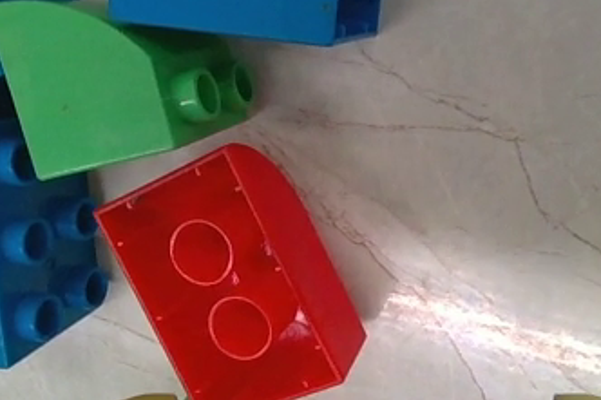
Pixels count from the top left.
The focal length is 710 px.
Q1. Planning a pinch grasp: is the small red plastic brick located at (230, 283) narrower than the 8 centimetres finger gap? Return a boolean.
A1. True

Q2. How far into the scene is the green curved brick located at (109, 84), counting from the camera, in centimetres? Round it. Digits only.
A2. 12

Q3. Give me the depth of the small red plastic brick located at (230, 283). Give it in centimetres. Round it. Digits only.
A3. 13

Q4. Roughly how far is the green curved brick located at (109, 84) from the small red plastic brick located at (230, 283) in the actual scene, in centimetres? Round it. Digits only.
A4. 4

